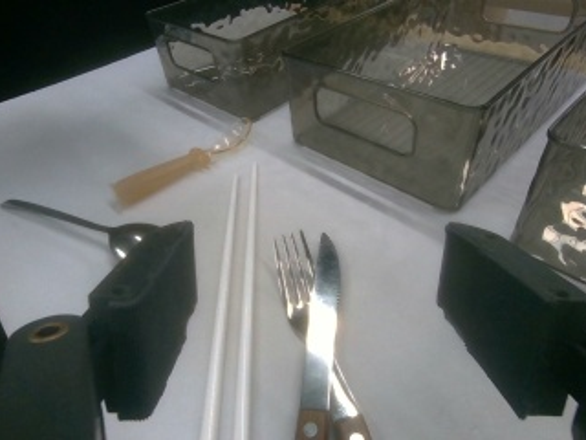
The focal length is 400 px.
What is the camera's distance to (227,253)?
25.3cm

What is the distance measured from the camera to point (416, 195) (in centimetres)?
27.3

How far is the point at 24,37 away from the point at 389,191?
106.1 cm

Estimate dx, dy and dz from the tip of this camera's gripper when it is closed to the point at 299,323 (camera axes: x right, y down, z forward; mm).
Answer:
(-2, 48, 99)

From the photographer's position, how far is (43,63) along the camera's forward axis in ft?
3.230

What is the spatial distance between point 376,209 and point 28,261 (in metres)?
0.239

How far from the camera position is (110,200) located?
30.5 centimetres

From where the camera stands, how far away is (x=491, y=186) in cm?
28.1

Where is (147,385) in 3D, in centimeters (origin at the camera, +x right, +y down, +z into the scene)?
(-2.6, 2.9, 6.9)

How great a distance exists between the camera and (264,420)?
0.178 meters

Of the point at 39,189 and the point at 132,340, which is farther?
the point at 39,189

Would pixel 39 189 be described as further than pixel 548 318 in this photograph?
Yes

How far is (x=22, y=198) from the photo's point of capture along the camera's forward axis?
31.6 cm

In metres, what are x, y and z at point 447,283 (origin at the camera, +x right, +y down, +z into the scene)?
(0.038, 0.016, 0.099)

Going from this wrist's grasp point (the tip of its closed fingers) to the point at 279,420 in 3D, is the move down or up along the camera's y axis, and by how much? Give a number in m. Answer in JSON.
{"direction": "down", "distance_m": 0.083}

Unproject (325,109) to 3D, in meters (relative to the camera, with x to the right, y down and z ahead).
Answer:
(0.023, -0.080, 0.290)

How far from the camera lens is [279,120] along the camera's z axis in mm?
371

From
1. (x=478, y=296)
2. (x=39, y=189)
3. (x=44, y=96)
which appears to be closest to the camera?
(x=478, y=296)

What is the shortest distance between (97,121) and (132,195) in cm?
15.2

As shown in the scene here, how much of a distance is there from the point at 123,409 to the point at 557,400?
78 mm

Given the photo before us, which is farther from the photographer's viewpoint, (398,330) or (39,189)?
(39,189)

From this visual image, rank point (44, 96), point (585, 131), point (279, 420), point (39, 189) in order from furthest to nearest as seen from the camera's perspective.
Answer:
1. point (44, 96)
2. point (39, 189)
3. point (585, 131)
4. point (279, 420)

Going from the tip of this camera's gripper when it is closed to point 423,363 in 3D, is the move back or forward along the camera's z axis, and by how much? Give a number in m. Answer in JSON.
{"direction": "forward", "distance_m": 0.080}

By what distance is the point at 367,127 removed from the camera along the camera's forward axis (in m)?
0.271

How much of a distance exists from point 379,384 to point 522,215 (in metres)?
0.121

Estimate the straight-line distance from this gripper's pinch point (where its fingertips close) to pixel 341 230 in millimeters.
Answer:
152
